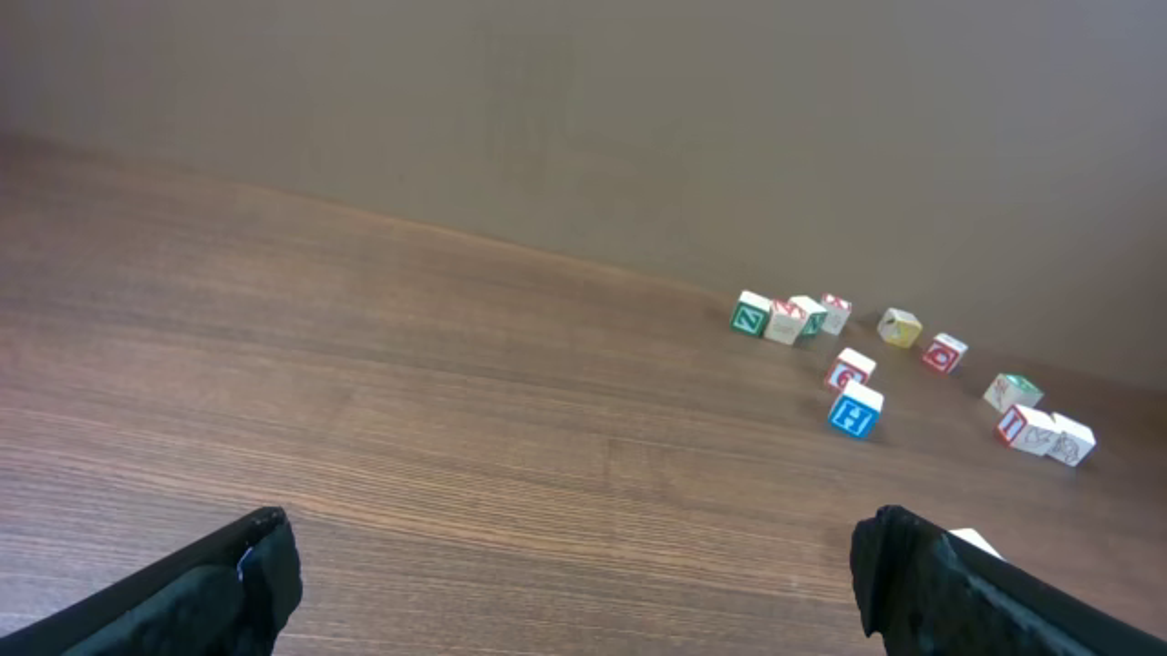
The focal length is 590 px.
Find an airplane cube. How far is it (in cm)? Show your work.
Location: (857, 409)
Opposite edges: (845, 430), (868, 389)
Apparent size = √((868 − 845)² + (430 − 389)²) = 47 px
Actual size ≈ 3.7 cm
Distance = focal length × actual size ÷ apparent size = 590 × 3.7 ÷ 47 = 46.4 cm
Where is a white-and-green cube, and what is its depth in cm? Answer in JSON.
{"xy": [752, 312], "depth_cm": 56.7}
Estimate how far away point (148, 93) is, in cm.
52.9
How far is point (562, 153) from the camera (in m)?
0.570
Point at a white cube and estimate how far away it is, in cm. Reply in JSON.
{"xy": [1076, 436], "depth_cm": 50.3}
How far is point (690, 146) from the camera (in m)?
0.571
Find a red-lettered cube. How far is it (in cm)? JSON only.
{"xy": [945, 352], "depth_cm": 60.7}
